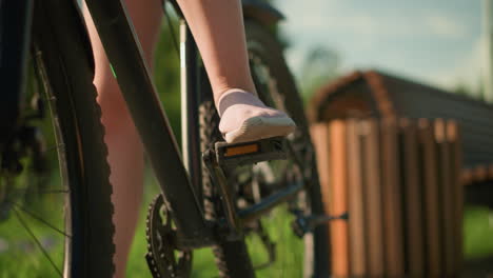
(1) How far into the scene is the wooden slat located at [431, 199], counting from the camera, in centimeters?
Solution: Maybe 315.3 centimeters.
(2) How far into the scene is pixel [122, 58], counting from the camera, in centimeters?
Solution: Maybe 138.9 centimeters.
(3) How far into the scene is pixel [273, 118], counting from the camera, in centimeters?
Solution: Maybe 134.4 centimeters.
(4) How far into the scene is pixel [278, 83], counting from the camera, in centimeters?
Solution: Maybe 201.5 centimeters.
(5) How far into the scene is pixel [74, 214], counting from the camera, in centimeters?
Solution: Maybe 135.8 centimeters.
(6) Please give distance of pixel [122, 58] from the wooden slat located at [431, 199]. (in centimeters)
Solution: roughly 193.4 centimeters
